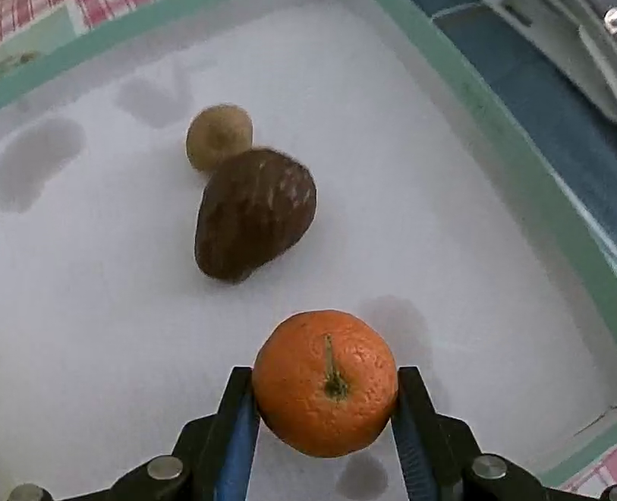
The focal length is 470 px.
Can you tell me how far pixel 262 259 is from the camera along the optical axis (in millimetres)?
142

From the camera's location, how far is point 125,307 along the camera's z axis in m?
0.156

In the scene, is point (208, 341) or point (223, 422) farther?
point (208, 341)

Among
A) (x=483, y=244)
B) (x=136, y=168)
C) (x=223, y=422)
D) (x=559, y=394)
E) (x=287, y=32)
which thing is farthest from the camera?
(x=287, y=32)

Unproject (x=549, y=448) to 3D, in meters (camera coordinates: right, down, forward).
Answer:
(0.077, 0.063, 0.125)

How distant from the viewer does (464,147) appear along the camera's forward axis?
6.71 inches

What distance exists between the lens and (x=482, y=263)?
0.498ft

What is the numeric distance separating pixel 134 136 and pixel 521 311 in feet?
0.549

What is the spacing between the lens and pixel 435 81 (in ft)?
0.568

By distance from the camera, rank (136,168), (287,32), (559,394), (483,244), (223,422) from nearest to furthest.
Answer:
(223,422) < (559,394) < (483,244) < (136,168) < (287,32)

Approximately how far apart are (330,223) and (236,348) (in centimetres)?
5.3

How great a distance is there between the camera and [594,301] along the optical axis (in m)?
0.129

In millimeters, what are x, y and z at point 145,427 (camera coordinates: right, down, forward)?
(-54, 58, 139)

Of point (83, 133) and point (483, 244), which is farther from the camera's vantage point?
point (83, 133)

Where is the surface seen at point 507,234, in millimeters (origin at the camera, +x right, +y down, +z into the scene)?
(70, -6, 155)

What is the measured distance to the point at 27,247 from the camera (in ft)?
0.558

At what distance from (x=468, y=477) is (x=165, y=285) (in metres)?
0.119

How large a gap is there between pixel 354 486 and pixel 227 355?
5.8 cm

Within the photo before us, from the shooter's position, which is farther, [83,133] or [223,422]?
[83,133]

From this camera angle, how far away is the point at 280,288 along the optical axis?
15.4 centimetres

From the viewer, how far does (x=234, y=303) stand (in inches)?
6.04

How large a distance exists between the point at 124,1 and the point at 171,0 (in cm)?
6.2

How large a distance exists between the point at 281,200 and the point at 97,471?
0.109m
